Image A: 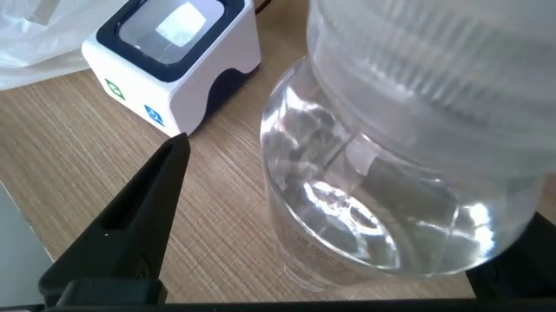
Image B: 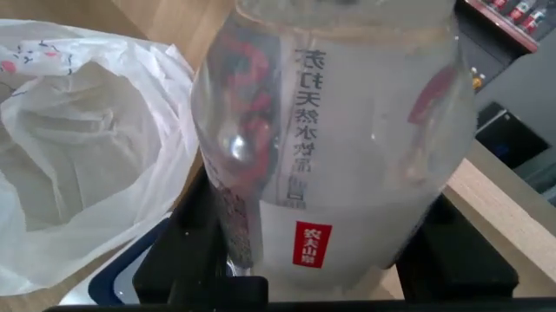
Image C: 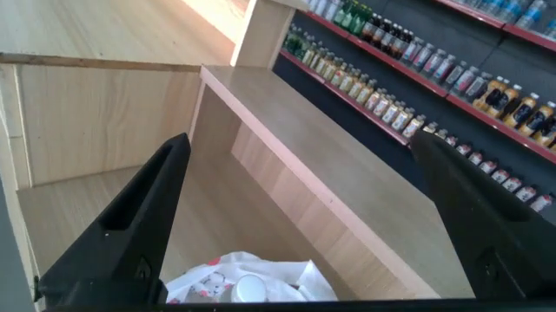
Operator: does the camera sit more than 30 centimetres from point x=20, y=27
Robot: yes
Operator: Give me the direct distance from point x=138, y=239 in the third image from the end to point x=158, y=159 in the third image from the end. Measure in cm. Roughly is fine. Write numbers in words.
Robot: three centimetres
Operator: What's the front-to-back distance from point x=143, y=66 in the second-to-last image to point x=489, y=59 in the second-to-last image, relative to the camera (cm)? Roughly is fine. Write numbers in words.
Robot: one hundred twenty-one centimetres
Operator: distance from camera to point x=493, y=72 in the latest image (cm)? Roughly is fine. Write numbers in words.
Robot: one hundred sixty centimetres
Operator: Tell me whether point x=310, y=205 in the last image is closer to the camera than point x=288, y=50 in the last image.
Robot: yes
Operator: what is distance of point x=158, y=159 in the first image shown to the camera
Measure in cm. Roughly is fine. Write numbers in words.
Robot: ten centimetres
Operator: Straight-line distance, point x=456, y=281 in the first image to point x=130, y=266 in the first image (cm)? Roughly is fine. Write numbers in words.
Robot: twenty centimetres
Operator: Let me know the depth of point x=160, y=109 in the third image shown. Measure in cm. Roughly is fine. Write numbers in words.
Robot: fifty-five centimetres
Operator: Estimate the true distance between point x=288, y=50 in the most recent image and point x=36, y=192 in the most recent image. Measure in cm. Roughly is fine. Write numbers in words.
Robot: two hundred five centimetres
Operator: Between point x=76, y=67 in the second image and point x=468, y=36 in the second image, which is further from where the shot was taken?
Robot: point x=468, y=36 in the second image
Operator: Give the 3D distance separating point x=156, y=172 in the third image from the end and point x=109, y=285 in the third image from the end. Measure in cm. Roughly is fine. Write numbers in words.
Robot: four centimetres
